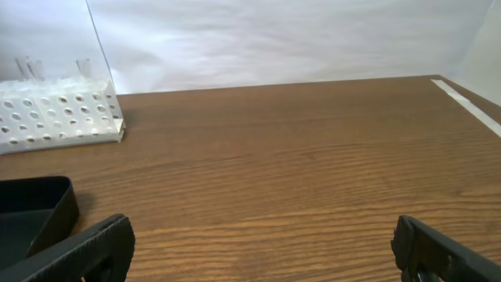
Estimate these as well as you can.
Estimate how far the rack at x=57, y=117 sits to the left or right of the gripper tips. 0.321 metres left
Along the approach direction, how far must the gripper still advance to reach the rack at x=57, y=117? 0.264 metres
